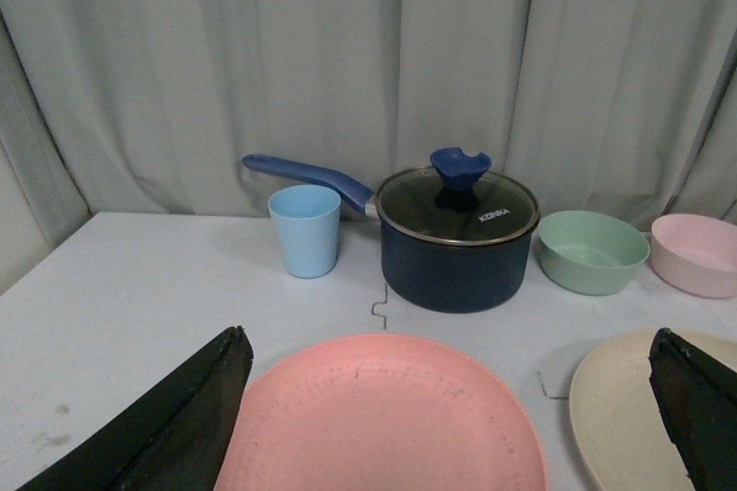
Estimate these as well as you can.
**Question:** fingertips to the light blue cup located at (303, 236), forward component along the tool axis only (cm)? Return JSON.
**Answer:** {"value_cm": 36.2}

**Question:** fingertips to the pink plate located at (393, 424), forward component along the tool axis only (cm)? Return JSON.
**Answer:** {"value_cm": 17.7}

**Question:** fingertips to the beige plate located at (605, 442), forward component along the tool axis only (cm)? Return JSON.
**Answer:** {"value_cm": 16.0}

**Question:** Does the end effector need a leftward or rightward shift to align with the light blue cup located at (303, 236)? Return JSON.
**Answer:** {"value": "left"}

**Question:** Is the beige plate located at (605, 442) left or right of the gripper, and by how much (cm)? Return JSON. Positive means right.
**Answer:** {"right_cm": 15.0}

